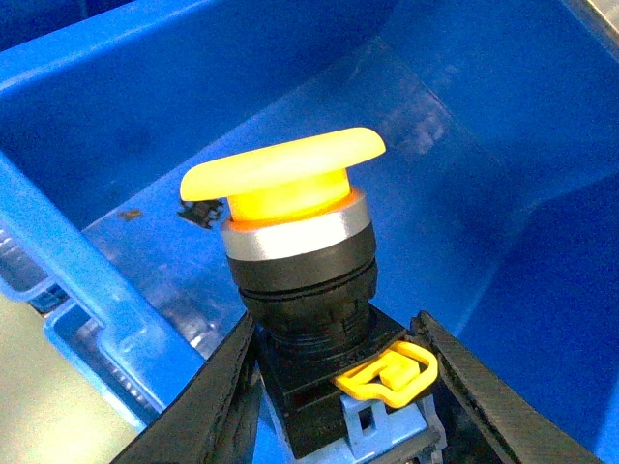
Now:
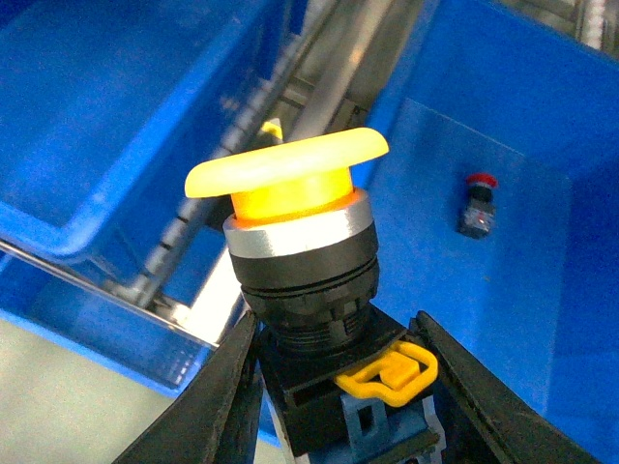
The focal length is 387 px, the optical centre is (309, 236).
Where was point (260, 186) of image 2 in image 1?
moved
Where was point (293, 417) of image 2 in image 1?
on the gripper
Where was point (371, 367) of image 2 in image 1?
moved
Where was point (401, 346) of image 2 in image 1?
on the gripper
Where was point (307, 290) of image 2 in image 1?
moved
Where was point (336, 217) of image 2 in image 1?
moved
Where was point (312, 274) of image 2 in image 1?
moved
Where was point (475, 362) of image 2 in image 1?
on the gripper
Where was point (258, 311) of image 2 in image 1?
on the gripper
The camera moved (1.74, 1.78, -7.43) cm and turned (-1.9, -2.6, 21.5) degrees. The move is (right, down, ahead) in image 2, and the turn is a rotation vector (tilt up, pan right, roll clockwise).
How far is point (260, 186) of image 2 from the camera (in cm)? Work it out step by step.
Same point in image 1: it moved, so can't triangulate
Depth by eye ≈ 6.9 cm
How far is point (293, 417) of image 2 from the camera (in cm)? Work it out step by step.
Same point in image 1: it moves with the camera, so can't triangulate
Depth by eye ≈ 7.4 cm
